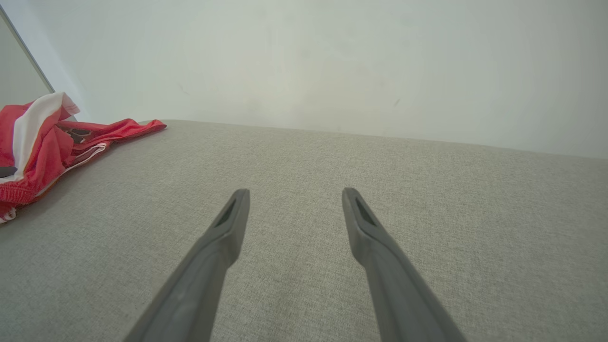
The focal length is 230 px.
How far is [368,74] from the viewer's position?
1.426 feet

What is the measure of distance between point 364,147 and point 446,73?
0.214 m

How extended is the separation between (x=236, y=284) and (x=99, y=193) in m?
0.237

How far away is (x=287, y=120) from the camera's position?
56.1 centimetres

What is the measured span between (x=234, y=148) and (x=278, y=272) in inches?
8.33

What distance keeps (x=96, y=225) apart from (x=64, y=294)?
74 millimetres

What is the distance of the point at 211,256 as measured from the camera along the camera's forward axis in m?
0.072

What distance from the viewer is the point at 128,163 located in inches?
13.28

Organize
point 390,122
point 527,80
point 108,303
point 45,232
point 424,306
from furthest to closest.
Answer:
point 390,122 → point 527,80 → point 45,232 → point 108,303 → point 424,306

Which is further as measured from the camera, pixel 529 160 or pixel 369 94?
pixel 369 94

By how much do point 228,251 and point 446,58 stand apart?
1.456ft

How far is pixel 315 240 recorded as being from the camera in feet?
0.622

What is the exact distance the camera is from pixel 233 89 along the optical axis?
0.572 meters

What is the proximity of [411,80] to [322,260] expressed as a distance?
373 millimetres

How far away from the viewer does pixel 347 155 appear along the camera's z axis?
29.6 centimetres

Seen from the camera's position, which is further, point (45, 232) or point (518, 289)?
point (45, 232)

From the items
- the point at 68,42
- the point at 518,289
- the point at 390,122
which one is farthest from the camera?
the point at 68,42

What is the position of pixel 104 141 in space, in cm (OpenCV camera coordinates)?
(-32.9, -4.8, 37.7)

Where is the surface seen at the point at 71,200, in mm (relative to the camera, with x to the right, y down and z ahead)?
(-286, 38, 277)

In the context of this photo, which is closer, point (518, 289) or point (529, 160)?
point (518, 289)

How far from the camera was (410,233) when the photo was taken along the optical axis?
0.609 ft

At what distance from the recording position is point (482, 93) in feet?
1.243

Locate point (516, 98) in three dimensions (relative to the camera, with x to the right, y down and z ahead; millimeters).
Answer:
(343, -116, 362)
